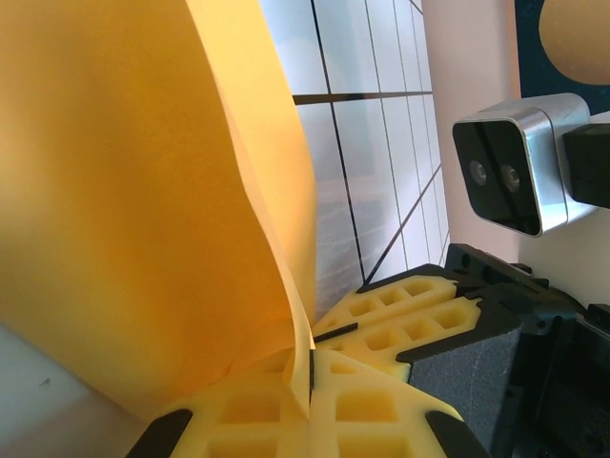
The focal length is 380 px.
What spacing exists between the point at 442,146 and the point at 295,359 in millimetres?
535

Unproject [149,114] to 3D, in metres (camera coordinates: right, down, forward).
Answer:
(-0.034, -0.026, 0.083)

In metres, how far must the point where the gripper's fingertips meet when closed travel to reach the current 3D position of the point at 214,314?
0.028

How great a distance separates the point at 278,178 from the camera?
5.22 inches

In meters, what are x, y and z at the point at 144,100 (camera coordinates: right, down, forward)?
(-0.035, -0.029, 0.082)

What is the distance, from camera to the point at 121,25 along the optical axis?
7.8 cm

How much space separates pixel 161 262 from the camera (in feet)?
0.283

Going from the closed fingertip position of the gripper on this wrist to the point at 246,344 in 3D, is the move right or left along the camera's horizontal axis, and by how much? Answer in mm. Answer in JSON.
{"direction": "left", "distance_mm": 17}

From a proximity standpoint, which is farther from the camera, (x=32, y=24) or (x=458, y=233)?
(x=458, y=233)

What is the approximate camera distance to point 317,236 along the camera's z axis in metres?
0.160

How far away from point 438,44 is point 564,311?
19.75 inches

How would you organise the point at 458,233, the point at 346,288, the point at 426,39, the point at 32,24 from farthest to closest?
the point at 458,233, the point at 426,39, the point at 346,288, the point at 32,24

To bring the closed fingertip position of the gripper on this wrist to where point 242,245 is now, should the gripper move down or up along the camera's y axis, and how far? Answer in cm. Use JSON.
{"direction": "up", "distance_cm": 3.0}

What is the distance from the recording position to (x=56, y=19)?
6.7cm

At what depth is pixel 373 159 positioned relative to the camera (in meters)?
0.241

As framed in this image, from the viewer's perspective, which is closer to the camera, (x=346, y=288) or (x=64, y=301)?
(x=64, y=301)

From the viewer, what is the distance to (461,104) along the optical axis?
1.741 feet

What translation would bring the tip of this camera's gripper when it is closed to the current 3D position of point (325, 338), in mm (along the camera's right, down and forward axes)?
(6, 3, 39)

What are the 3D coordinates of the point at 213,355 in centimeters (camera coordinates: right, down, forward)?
(-2.4, 3.2, 9.8)

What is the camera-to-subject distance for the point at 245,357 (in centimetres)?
10.5

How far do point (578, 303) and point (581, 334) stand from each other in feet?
0.059

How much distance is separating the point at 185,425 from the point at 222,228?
0.166ft

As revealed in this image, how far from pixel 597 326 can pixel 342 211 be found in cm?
10.8

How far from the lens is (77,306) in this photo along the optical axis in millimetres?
69

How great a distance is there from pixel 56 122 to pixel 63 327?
37mm

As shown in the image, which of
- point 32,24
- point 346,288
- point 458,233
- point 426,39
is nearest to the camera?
point 32,24
